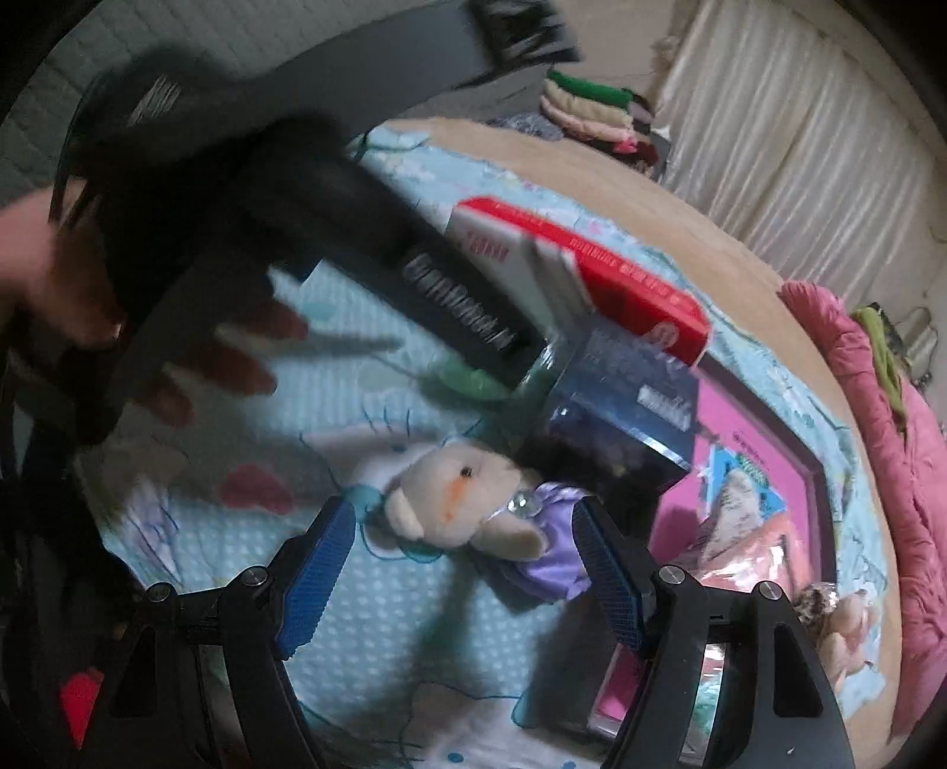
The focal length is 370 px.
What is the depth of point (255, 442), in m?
0.151
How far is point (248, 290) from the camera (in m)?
0.058
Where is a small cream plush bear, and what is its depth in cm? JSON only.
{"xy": [451, 497], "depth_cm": 13.5}
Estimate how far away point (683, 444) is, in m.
0.142
